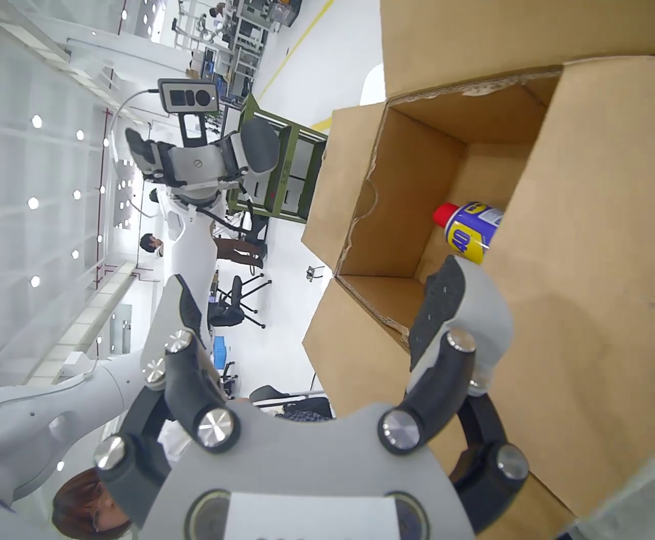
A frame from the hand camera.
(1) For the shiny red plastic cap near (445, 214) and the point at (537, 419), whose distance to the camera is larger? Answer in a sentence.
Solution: The shiny red plastic cap near (445, 214) is more distant.
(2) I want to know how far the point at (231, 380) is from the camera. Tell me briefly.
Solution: Around 3.83 m.
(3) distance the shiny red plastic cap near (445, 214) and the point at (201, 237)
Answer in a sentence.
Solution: I'd say 0.37 m.
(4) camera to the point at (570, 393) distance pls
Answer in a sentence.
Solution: I'd say 0.12 m.
